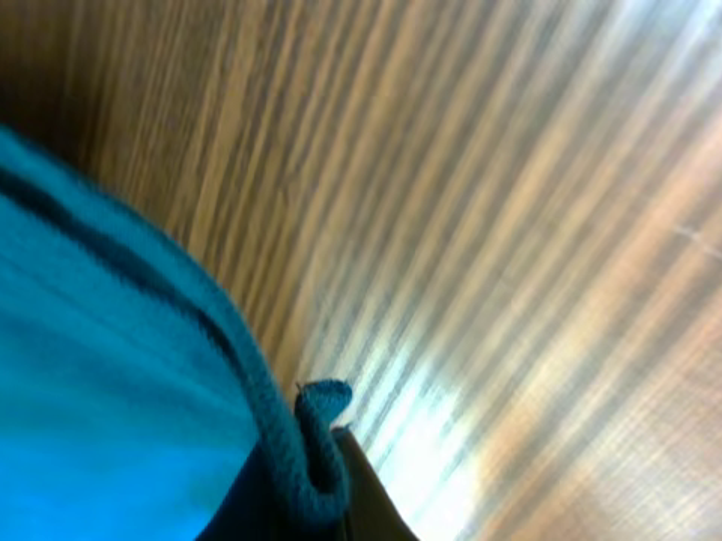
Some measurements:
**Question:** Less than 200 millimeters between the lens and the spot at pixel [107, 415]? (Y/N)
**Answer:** Y

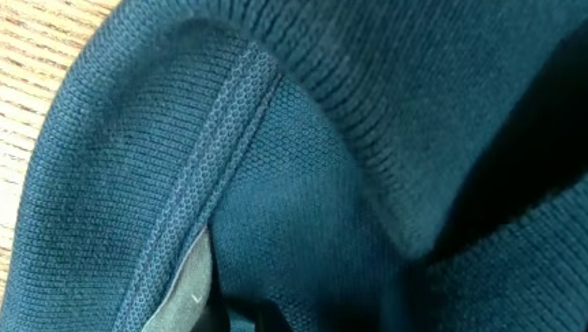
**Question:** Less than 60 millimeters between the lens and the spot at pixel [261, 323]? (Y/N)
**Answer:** N

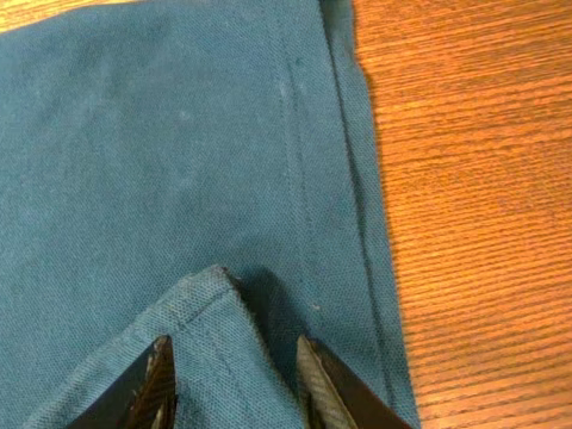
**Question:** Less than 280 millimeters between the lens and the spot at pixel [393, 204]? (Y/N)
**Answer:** Y

